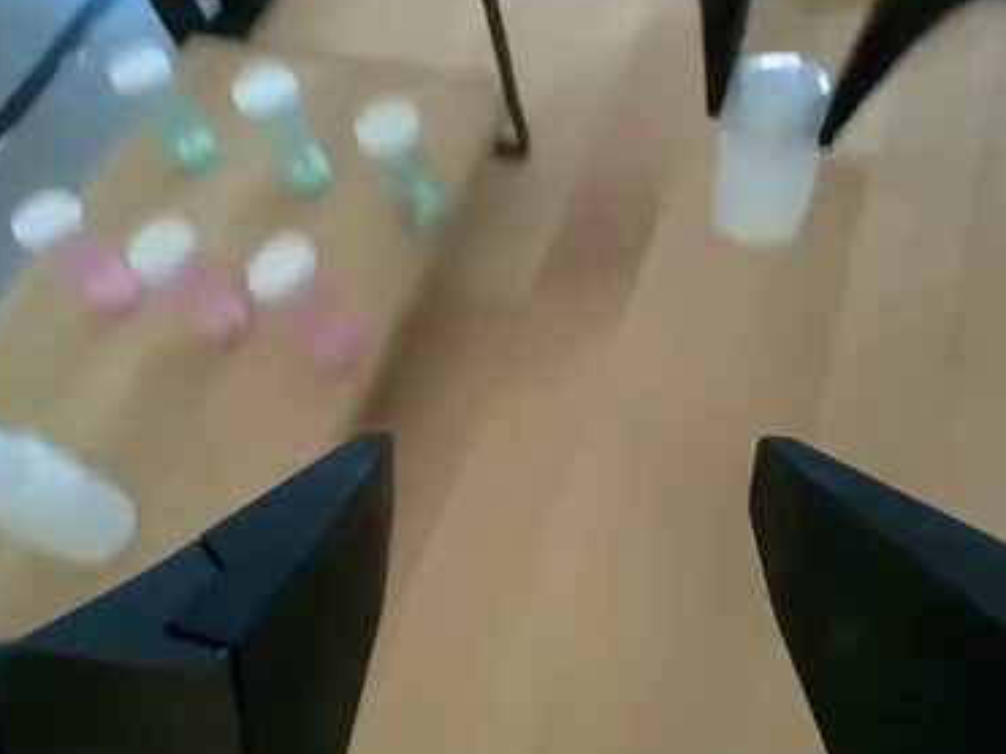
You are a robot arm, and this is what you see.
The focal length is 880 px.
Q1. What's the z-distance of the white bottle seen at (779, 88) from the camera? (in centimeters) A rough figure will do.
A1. 27 centimeters

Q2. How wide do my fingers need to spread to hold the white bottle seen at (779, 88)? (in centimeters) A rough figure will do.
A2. 3 centimeters

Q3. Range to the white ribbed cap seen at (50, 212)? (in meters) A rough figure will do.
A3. 0.36 meters

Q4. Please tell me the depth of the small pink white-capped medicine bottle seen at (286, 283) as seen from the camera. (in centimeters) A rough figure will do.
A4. 32 centimeters

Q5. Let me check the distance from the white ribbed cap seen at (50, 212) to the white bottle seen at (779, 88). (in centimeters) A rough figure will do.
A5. 29 centimeters

